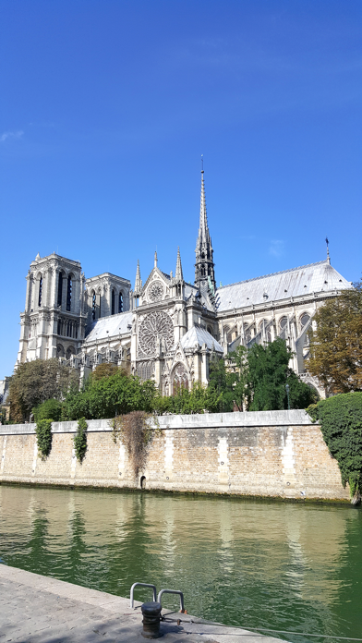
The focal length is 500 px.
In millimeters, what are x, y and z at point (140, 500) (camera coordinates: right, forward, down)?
(-1894, 23406, 8423)

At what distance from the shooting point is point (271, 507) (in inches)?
786

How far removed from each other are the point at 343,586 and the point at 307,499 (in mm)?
11093

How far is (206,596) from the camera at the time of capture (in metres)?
9.41

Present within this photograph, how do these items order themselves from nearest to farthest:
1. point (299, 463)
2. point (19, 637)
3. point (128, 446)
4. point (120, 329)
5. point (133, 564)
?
point (19, 637)
point (133, 564)
point (299, 463)
point (128, 446)
point (120, 329)

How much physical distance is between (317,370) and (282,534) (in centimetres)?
1586

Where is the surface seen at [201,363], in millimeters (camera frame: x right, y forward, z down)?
(1727, 41281, 3493)

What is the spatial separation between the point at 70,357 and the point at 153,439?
4553 cm

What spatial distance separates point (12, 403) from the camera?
5025cm

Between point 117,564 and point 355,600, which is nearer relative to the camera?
point 355,600

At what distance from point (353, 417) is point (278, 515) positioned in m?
5.00

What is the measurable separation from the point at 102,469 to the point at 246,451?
9311 mm

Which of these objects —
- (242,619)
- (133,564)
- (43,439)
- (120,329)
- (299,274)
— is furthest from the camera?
(120,329)

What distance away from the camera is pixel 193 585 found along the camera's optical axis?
10.1m

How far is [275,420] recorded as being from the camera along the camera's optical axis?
2270cm

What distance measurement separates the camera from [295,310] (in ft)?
178

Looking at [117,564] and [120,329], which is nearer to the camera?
[117,564]

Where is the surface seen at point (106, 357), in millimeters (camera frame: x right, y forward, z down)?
(-9474, 63281, 4649)

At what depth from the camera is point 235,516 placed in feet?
59.1

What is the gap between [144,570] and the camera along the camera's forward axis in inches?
443

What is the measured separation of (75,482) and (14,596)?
23.4 m

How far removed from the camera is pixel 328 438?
67.4ft
